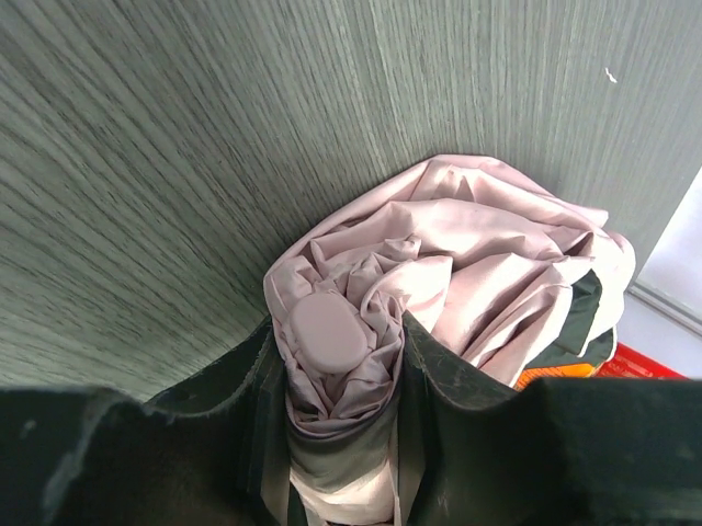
- Depth reading at the basket at pixel <647, 362>? Answer in m. Answer in JSON.
- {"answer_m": 0.530}
- how far away is the umbrella at pixel <461, 252> from the camera in this shot
Answer in m. Answer in JSON.
- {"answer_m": 0.160}
- which is nearer, pixel <240, 283> or the rounded pink cap at pixel <326, 329>
Answer in JSON.
- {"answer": "rounded pink cap at pixel <326, 329>"}
- How far away does pixel <648, 18> sit from the point where this was shot? Answer in m. Answer in JSON.
- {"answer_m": 0.214}
- How far from the camera would you say pixel <463, 42> is? Answer in m. Answer in JSON.
- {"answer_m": 0.138}
- Compared with pixel <589, 195>, is pixel <98, 464> closer to the camera? Answer in JSON.
- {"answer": true}
- Along the viewing direction, how far away is pixel <453, 434>? Answer in m. Answer in JSON.
- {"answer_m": 0.059}
- How far is the basket at pixel <647, 362> to the umbrella at pixel <461, 252>? Answer in m. Answer in JSON.
- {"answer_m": 0.509}
